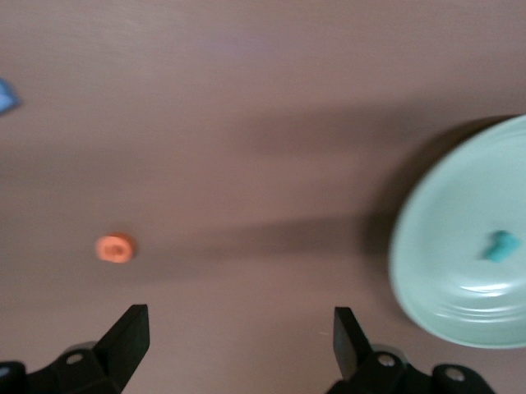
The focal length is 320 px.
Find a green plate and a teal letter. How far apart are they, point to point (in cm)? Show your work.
Green plate: pixel (448, 272), depth ≈ 26.4 cm
Teal letter: pixel (499, 246), depth ≈ 25.3 cm
Offset in the image plane ≈ 4.2 cm
Depth offset = 26.4 - 25.3 = 1.1 cm
Distance = √(offset in the image plane² + depth offset²) = √(4.2² + 1.1²) = 4.3 cm
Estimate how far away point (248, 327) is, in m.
0.297
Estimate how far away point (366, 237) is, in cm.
25.9
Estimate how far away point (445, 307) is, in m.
0.271
